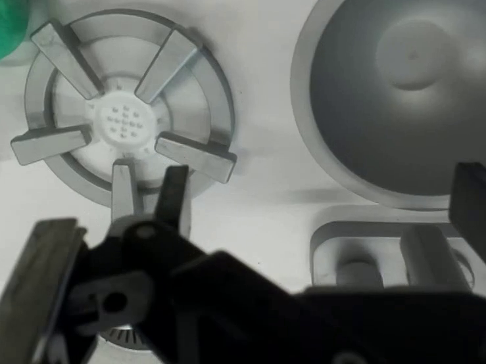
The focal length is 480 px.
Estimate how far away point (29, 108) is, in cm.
31.7
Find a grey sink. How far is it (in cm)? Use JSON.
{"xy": [301, 73], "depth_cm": 28.2}
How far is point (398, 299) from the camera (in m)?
0.092
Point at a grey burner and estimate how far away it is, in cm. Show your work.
Position in the image: (204, 154)
Opposite edges: (27, 131), (228, 90)
Apparent size = √((228 - 27)² + (131 - 90)²) = 205 px
Real size ≈ 13.8 cm
Distance = focal length · real size / apparent size = 480 · 13.8 / 205 = 32.3 cm
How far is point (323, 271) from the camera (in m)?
0.318
